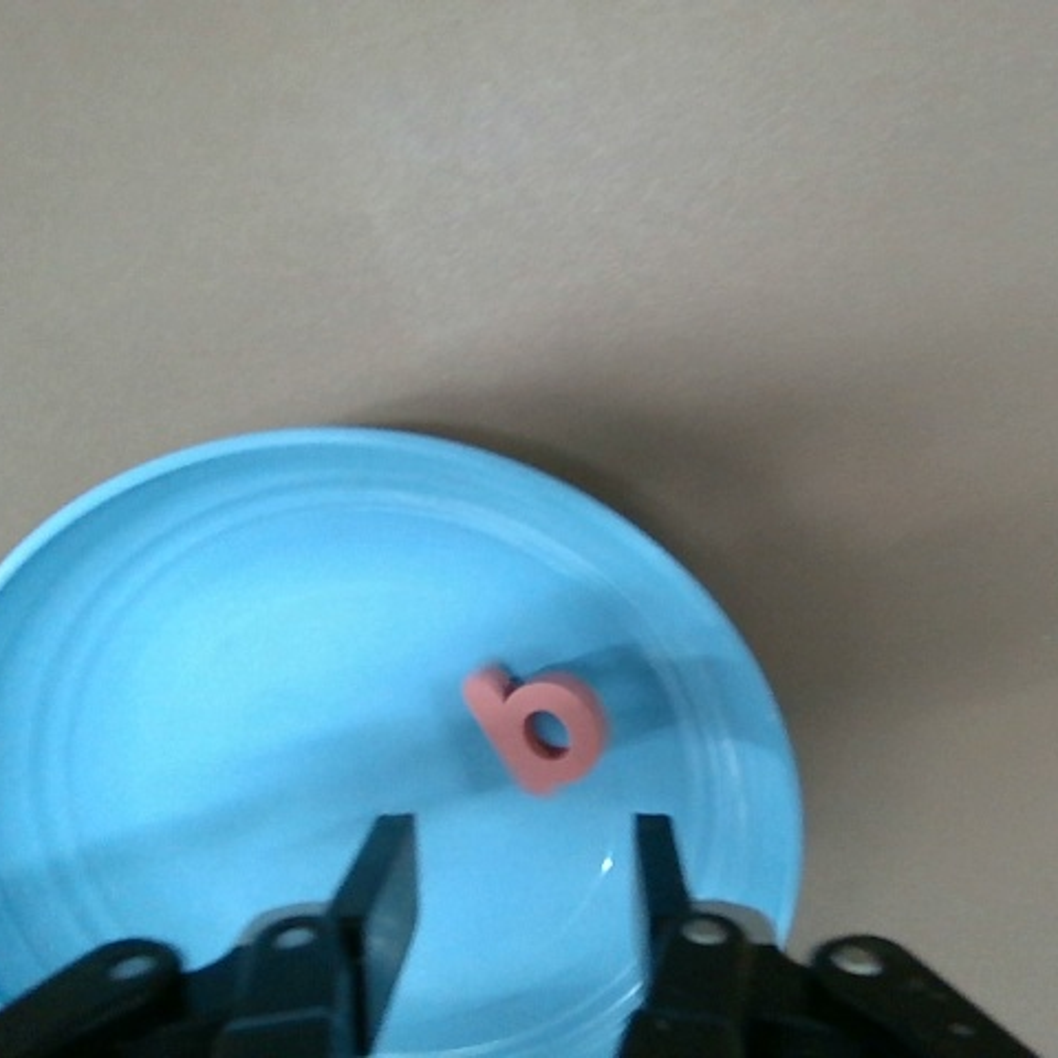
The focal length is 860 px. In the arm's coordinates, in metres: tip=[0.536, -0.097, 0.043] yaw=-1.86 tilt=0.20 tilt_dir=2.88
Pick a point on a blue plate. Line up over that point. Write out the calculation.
Blue plate: pixel (184, 695)
Going straight down, the gripper lands at: (529, 772)
Gap right in the image ≈ -0.082 m
Gap up in the image ≈ 0.016 m
Image right, in the arm's axes = (cos(yaw), sin(yaw)) = (cos(-1.86), sin(-1.86)) = (-0.285, -0.958)
Image up, in the arm's axes = (-sin(yaw), cos(yaw)) = (0.958, -0.285)
Move = gap right × image right + gap up × image up = -0.082 × (-0.285, -0.958) + 0.016 × (0.958, -0.285) = (0.039, 0.074) m
Goal = tip + move = (0.536, -0.097) + (0.039, 0.074) = (0.575, -0.023) m
Distance to move = √(0.039² + 0.074²) = 0.084 m
Lined up before moving (within 0.02 m)? 0.084 ≥ 0.02, so no
